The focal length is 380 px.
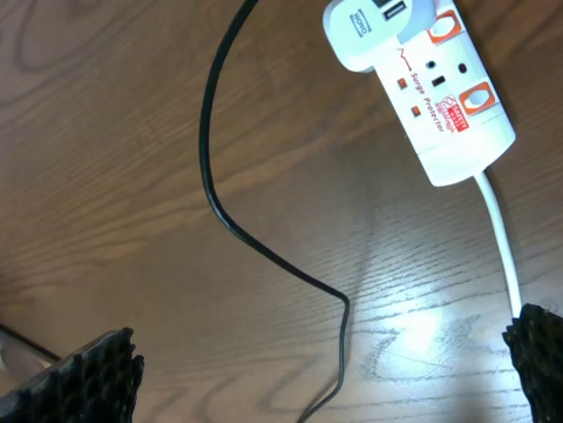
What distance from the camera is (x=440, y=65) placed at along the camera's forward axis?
0.252m

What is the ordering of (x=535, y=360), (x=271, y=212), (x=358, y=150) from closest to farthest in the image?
(x=535, y=360) → (x=358, y=150) → (x=271, y=212)

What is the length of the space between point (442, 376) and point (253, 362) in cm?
19.7

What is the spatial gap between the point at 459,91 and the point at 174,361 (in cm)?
42.6

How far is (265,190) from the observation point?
0.361 m

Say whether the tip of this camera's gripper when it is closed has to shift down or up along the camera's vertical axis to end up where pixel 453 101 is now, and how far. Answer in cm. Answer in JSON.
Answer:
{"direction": "up", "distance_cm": 11.0}

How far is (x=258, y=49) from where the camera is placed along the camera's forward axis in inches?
12.92

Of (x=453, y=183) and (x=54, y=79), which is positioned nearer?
(x=453, y=183)

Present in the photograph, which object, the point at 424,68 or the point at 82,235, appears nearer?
the point at 424,68

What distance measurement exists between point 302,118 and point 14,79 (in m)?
0.353

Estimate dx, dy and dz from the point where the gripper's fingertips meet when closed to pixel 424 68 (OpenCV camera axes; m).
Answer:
(0.092, -0.133, 0.161)

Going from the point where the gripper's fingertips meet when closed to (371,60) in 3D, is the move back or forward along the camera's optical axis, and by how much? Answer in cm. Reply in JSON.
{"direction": "forward", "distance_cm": 14.9}

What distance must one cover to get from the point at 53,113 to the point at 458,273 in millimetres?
455

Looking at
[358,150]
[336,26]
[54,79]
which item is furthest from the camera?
[54,79]

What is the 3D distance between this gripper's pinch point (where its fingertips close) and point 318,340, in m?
0.303

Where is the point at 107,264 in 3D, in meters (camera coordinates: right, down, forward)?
(-0.209, 0.064, 0.474)

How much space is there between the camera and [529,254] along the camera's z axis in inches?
11.09

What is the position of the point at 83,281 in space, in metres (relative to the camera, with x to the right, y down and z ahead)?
(-0.249, 0.088, 0.499)

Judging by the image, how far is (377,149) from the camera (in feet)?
1.015

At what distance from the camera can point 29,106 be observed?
45.6 cm

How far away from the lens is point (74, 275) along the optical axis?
504 mm

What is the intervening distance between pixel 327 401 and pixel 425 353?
4.82 inches

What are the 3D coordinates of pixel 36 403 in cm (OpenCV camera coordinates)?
(-4.3, 3.4, 7.0)

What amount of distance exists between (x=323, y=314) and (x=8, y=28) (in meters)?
0.460

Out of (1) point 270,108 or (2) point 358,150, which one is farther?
(1) point 270,108

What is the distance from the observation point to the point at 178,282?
435 millimetres

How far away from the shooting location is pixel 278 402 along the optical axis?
423 mm
